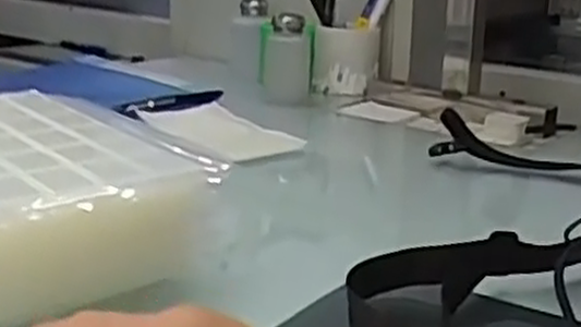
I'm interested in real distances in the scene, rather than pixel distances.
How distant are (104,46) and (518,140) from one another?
1.275 metres

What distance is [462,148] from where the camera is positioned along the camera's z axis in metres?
0.860

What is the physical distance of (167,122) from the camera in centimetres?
99.7

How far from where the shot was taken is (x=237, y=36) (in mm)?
1337

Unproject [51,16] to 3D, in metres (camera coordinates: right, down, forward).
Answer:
(-0.565, -0.348, 2.091)

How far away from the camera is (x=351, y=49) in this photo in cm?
121.4

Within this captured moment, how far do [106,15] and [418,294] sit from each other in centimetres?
159.2

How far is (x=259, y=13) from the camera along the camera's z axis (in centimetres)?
135.4

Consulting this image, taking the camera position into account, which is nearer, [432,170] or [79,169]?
[79,169]

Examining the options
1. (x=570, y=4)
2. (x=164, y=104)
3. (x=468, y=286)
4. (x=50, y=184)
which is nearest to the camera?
(x=50, y=184)

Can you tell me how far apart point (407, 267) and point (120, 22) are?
61.26 inches

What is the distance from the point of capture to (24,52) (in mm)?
1838

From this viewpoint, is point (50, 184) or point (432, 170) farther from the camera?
point (432, 170)

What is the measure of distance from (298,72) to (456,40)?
0.674m

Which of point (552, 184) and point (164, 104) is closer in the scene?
point (552, 184)

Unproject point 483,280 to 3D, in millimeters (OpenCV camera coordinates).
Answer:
(126, 77, 561)

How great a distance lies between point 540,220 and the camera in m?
0.865

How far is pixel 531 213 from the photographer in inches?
34.05

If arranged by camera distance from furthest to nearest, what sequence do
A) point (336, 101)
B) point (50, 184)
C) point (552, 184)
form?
point (336, 101) → point (552, 184) → point (50, 184)

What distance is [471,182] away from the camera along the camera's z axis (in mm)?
873

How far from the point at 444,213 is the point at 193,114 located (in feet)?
1.013

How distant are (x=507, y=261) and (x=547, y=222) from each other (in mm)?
315

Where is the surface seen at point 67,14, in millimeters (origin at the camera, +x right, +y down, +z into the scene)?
(-520, -347, 2054)
